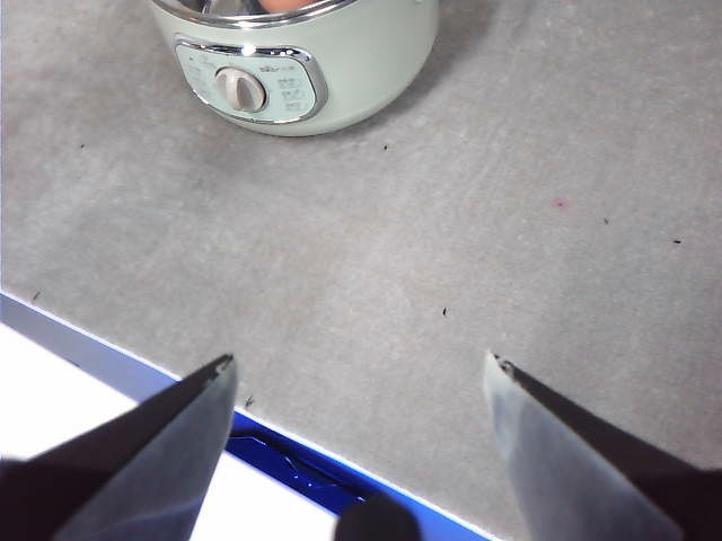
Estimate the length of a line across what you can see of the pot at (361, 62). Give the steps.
Actual size ≈ 20.0 cm
Opposite edges: (181, 68), (421, 68)
Apparent size = 421 - 181 = 240 px
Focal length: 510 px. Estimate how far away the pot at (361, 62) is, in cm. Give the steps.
Depth = focal length * actual size / apparent size = 510 * 20.0 / 240 = 42.5 cm
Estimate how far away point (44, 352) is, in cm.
41.0
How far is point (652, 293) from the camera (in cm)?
37.6
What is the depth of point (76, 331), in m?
0.415
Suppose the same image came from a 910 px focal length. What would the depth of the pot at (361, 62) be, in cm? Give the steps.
Depth = focal length * actual size / apparent size = 910 * 20.0 / 240 = 75.8 cm
